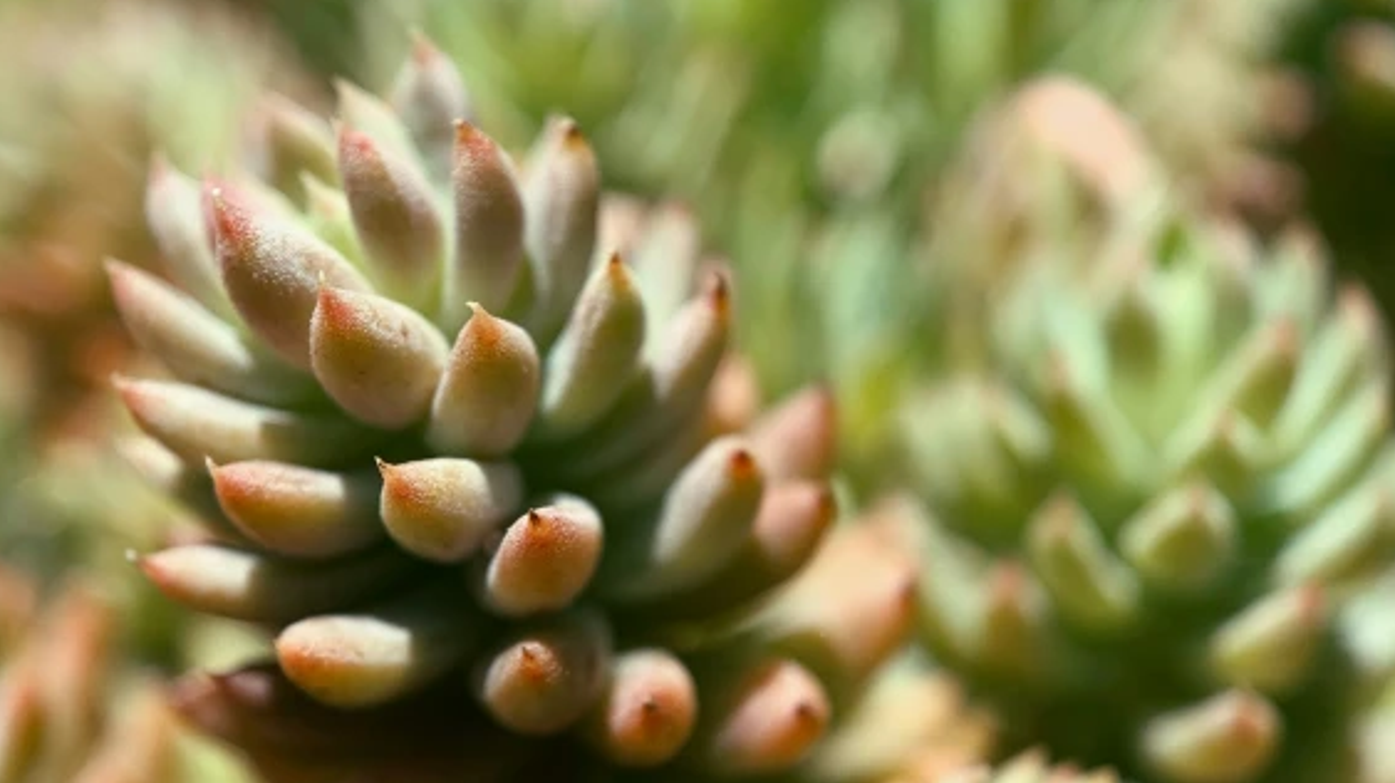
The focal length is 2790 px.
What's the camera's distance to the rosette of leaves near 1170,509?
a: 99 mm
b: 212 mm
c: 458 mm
b
